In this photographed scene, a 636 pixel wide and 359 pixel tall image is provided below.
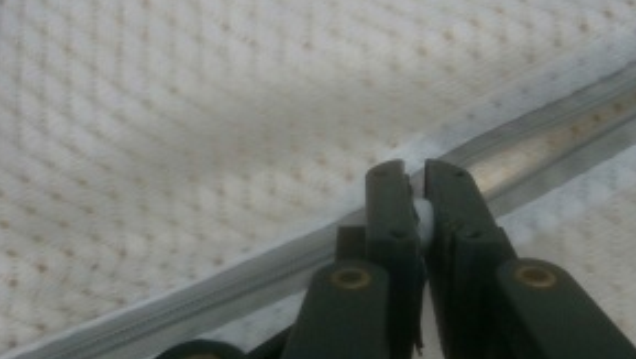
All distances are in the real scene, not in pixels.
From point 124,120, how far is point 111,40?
0.023m

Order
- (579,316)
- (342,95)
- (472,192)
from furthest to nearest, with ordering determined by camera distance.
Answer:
(342,95), (472,192), (579,316)

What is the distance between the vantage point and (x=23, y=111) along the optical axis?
0.138m

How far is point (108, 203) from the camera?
0.137 meters

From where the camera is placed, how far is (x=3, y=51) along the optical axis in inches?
5.55

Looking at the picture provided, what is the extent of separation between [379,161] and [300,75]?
3.5 cm

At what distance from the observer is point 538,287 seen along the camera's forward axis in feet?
0.211

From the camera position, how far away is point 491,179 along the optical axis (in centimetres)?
10.5

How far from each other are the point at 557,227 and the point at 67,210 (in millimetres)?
127

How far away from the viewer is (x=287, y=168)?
0.398 feet

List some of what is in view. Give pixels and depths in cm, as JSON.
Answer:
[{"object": "grey zipper", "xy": [586, 111], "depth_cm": 10.8}]

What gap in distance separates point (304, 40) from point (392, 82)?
0.031 meters

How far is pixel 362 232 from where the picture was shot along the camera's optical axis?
0.282ft

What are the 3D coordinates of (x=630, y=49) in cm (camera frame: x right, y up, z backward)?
(8.4, 3.5, -11.9)

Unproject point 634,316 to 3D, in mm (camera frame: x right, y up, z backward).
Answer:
(74, -32, -104)

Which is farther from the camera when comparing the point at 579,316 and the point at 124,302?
the point at 124,302

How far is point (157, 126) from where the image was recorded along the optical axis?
5.31 inches

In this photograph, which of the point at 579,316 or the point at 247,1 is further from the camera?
the point at 247,1
